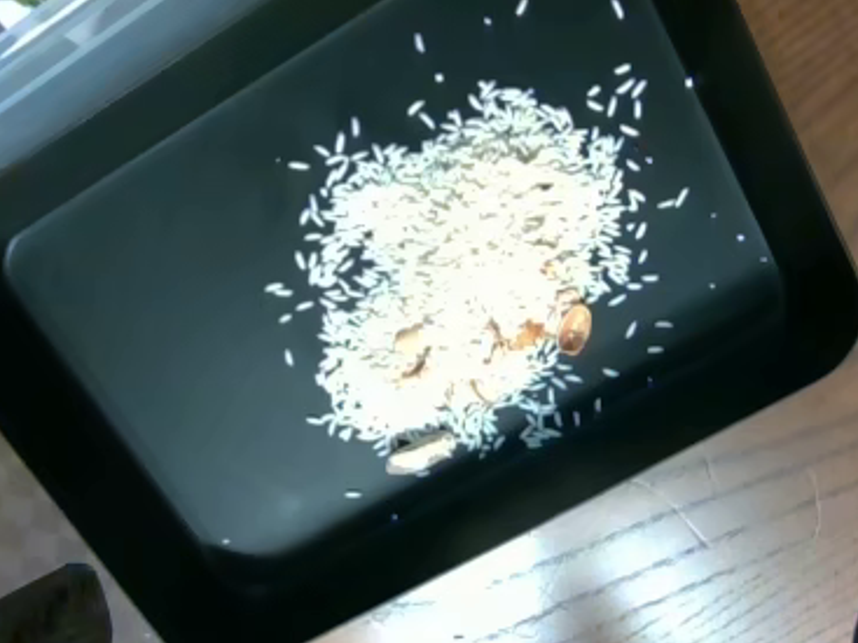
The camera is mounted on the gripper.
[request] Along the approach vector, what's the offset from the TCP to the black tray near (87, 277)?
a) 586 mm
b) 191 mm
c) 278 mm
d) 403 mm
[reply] b
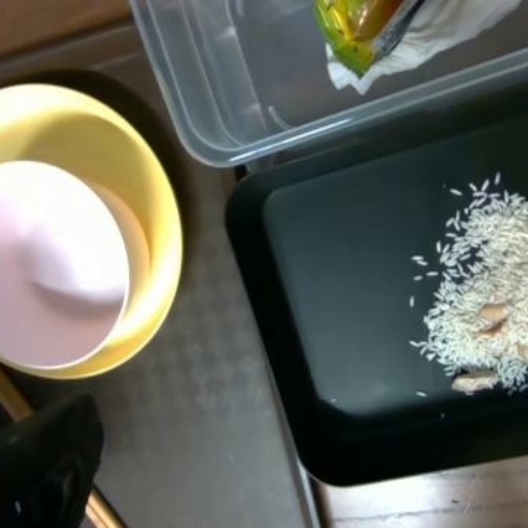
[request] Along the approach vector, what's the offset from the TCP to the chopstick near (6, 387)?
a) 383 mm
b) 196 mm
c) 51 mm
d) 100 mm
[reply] b
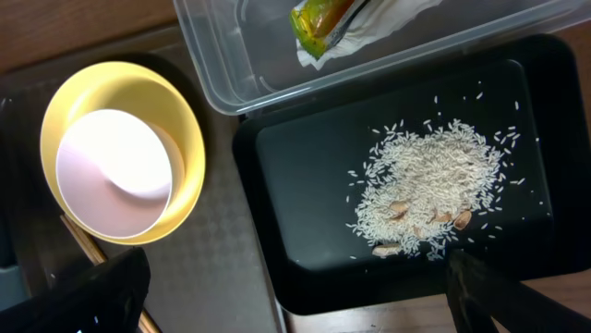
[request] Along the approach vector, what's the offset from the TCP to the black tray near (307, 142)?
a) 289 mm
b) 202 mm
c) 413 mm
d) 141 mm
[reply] b
